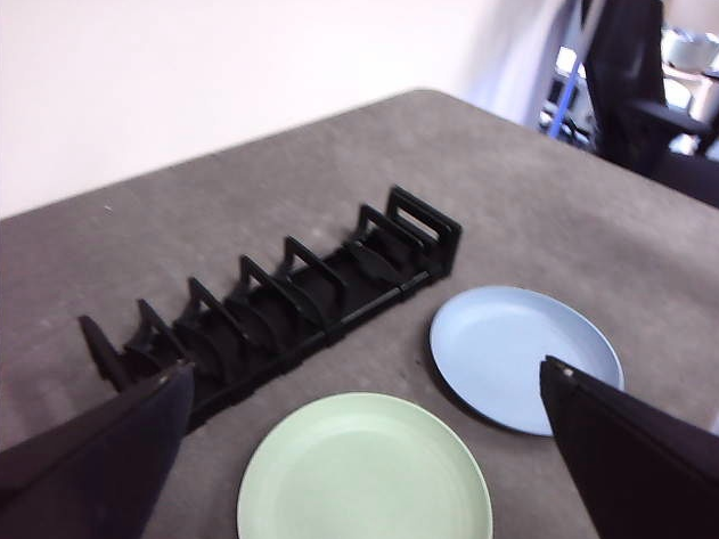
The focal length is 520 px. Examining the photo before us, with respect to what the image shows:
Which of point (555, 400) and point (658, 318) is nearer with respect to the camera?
point (555, 400)

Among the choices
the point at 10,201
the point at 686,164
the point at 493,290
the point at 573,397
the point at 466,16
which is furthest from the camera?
the point at 686,164

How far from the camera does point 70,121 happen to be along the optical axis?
2.258 ft

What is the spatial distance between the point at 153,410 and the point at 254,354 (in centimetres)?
42.5

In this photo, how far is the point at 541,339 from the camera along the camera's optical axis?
23.38 inches

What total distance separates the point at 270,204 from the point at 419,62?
57.1 centimetres

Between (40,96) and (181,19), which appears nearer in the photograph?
(40,96)

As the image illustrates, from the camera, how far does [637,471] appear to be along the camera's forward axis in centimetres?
9.3

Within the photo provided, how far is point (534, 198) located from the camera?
0.83 meters

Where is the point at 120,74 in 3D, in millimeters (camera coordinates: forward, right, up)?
(702, -320, 261)

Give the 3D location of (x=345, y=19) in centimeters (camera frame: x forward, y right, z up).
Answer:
(92.3, -2.4, 44.2)

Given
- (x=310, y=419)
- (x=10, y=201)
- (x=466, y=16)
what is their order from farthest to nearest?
(x=466, y=16) → (x=10, y=201) → (x=310, y=419)

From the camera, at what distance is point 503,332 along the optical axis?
1.959ft

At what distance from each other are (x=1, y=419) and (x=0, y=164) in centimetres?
35.0

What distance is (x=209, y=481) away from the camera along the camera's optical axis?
443 mm

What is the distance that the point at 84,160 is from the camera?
72.9cm

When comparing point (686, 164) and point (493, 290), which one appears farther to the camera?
point (686, 164)

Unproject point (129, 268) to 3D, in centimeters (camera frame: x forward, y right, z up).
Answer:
(63.3, -27.8, 0.1)

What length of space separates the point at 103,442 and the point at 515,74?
153.3cm

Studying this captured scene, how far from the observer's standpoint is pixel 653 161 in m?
1.37

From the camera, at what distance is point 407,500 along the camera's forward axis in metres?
0.44

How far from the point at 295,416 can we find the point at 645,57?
5.436ft

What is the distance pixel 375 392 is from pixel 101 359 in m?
0.25
